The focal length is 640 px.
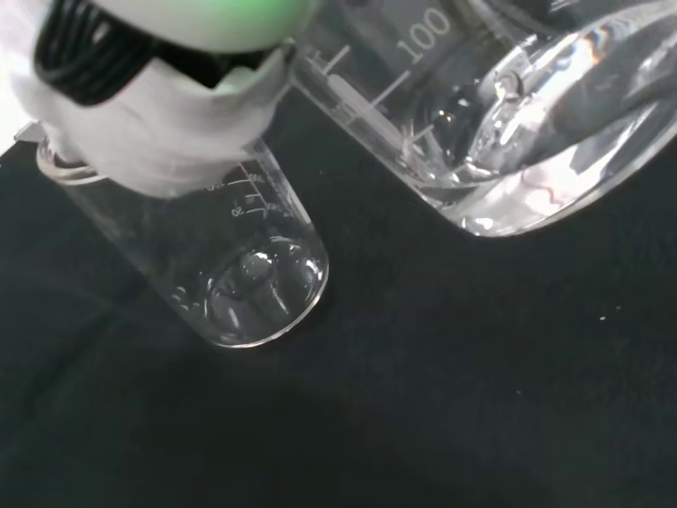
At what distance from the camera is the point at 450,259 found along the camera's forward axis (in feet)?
0.81

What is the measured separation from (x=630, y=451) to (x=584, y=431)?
0.01 meters

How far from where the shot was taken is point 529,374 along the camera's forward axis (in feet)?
0.66

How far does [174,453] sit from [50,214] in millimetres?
218

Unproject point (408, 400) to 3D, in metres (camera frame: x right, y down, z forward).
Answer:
(0.022, 0.048, 0.211)

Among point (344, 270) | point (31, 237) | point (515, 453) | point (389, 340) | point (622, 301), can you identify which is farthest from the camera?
point (31, 237)

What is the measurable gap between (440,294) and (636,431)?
0.08 metres

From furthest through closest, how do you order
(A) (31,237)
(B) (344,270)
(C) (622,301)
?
(A) (31,237) → (B) (344,270) → (C) (622,301)

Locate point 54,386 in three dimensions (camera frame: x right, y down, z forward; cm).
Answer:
(-12.4, 5.7, 28.2)

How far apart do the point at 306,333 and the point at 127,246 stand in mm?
73

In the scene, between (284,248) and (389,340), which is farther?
(284,248)

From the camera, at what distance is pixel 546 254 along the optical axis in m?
0.23

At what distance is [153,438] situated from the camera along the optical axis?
24.1 cm

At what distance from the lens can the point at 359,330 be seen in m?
0.24

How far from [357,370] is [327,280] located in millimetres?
49

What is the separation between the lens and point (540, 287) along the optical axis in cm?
22.2

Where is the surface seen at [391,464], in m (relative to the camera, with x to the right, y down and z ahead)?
(0.015, 0.064, 0.198)

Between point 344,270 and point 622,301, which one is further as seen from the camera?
point 344,270

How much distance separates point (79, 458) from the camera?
0.25 m

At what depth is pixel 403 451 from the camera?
0.20 meters

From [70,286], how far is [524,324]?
23.0cm

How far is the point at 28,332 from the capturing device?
1.041 ft

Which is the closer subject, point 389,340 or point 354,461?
point 354,461
